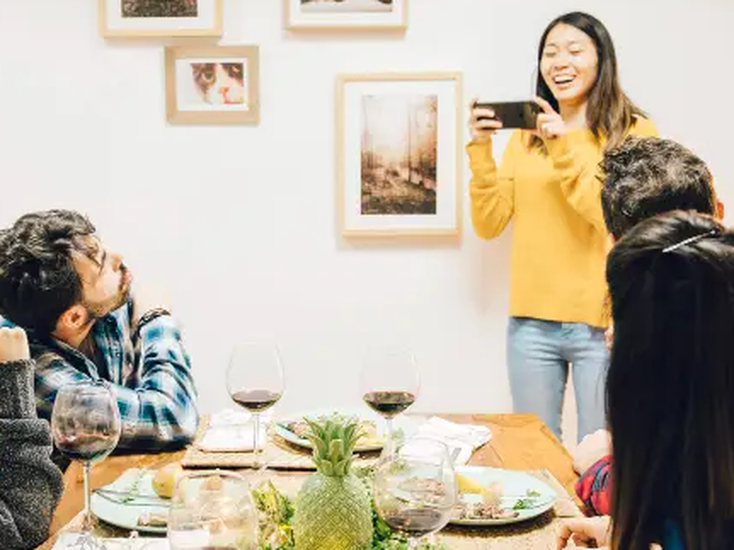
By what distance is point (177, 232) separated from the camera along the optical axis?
3.61 m

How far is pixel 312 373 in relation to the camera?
144 inches

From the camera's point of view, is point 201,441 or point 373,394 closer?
point 373,394

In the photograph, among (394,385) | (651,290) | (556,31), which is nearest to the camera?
(651,290)

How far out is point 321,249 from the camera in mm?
3645

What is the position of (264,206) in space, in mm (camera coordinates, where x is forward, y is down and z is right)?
(3622, -201, -303)

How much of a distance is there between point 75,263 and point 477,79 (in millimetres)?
1666

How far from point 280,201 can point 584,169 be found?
34.8 inches

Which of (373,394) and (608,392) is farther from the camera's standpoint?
(373,394)

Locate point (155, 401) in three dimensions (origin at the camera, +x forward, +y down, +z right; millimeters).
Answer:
(2247, 232, -389)

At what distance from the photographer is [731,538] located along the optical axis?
1.13 meters

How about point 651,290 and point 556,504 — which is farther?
point 556,504

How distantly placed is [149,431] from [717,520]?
129 centimetres

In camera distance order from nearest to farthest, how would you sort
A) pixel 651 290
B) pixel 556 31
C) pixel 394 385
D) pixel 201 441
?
pixel 651 290 → pixel 394 385 → pixel 201 441 → pixel 556 31

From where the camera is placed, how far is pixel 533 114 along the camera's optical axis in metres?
3.33

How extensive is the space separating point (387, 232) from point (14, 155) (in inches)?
44.1

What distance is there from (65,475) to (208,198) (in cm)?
164

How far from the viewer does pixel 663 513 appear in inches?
46.7

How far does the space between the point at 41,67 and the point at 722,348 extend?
2.78m

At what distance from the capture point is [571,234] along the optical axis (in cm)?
338

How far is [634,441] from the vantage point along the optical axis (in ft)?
3.89

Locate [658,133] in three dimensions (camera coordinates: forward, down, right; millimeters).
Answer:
(3540, -396, 809)

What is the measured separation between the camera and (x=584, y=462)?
2.00 meters
